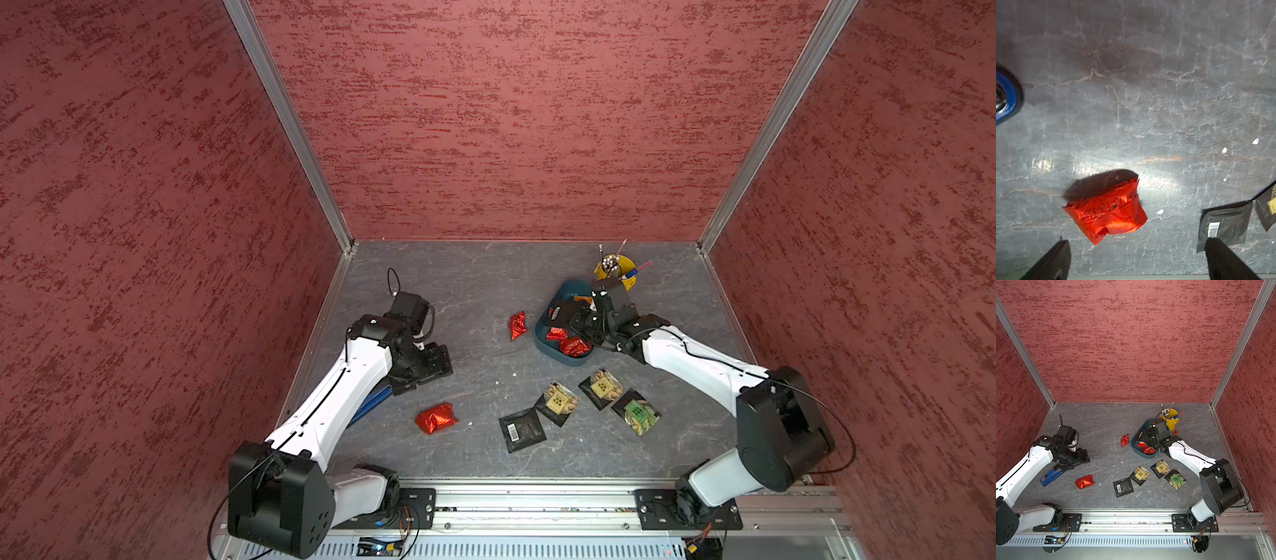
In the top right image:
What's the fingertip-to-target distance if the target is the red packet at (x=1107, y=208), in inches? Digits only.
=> 3.4
